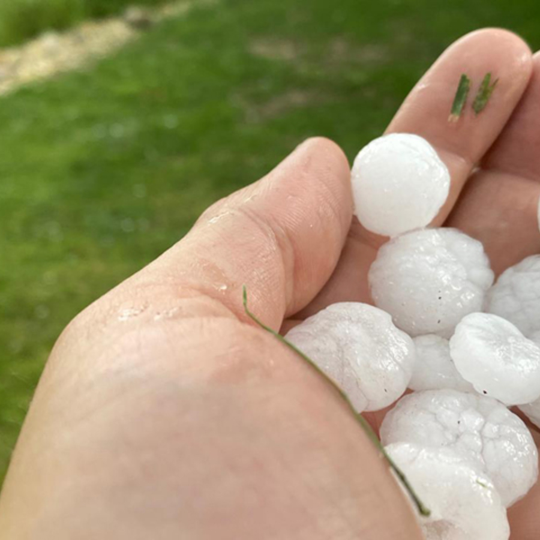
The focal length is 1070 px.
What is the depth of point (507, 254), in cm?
25.8
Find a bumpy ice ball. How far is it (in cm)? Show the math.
Pixel: (468, 434)
Endpoints: (398, 402), (536, 467)
Size in pixels = √((536 − 398)² + (467 − 402)²) = 153 px
Physical size ≈ 2.9 cm
Distance from the camera = focal length × physical size ÷ size in pixels = 1070 × 2.9 ÷ 153 = 20.3 cm
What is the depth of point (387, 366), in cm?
20.9
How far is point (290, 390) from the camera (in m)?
0.19
